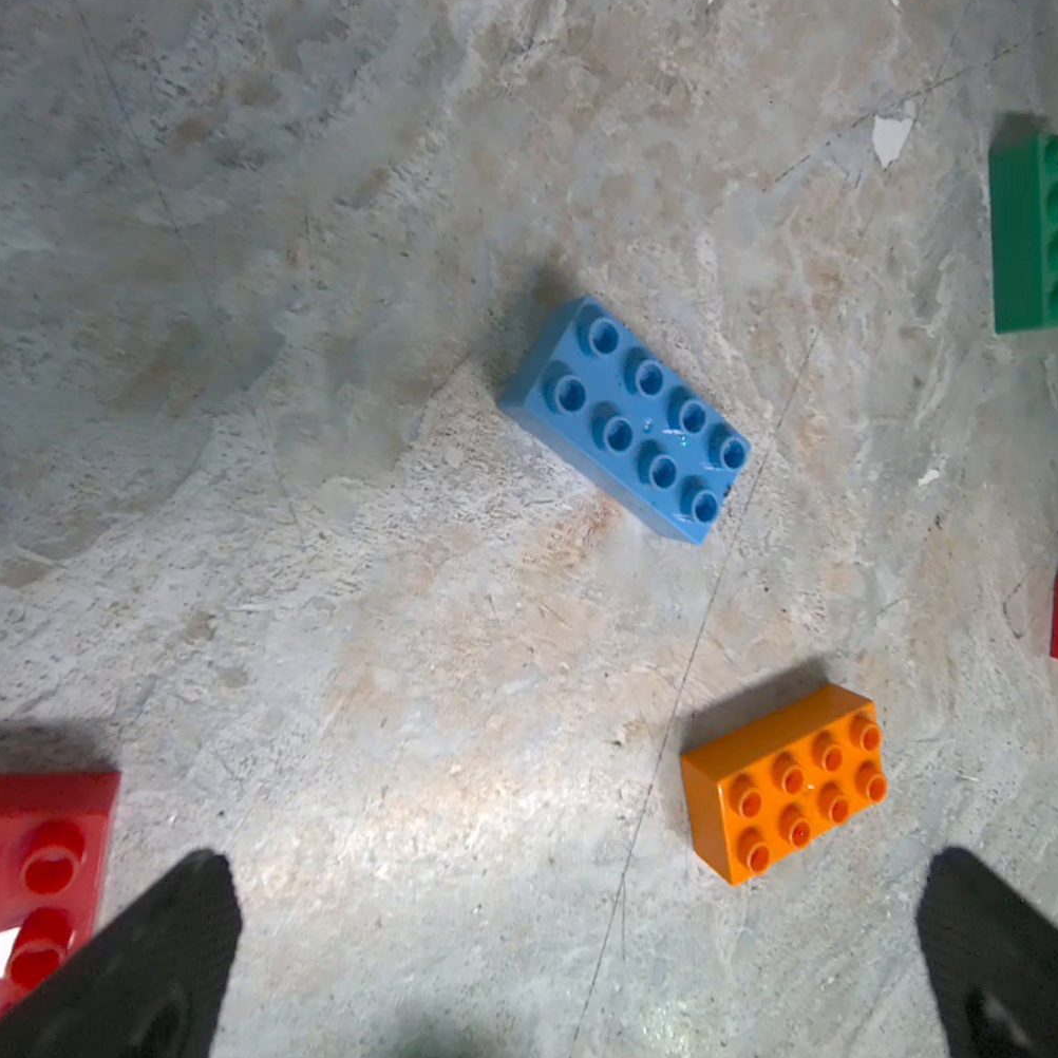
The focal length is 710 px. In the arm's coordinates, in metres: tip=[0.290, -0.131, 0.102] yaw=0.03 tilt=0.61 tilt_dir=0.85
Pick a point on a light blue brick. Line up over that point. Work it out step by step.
Light blue brick: pixel (592, 395)
Going straight down, the gripper lands at: (415, 672)
Gap right in the image ≈ 0.041 m
Gap up in the image ≈ 0.065 m
Image right, in the arm's axes = (cos(yaw), sin(yaw)) = (cos(0.03), sin(0.03)) = (1.000, 0.030)
Image up, in the arm's axes = (-sin(yaw), cos(yaw)) = (-0.030, 1.000)
Move = gap right × image right + gap up × image up = 0.041 × (1.000, 0.030) + 0.065 × (-0.030, 1.000) = (0.039, 0.066) m
Goal = tip + move = (0.290, -0.131) + (0.039, 0.066) = (0.329, -0.065) m
Length of the move = √(0.039² + 0.066²) = 0.077 m
Lined up before moving (within 0.02 m)? 0.077 ≥ 0.02, so no
